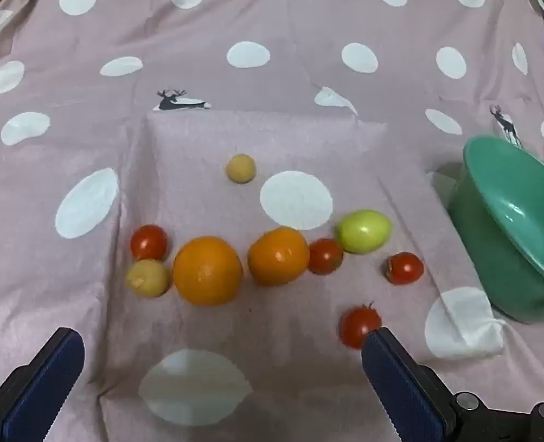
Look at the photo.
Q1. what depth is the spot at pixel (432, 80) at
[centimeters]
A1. 53.9

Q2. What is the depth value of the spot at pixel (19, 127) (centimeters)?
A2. 31.6

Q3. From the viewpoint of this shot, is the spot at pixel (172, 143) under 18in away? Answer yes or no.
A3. Yes

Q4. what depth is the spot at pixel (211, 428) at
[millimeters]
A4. 144

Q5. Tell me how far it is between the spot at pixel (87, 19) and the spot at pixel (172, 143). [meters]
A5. 0.356

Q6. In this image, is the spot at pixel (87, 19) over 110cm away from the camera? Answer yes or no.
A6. No

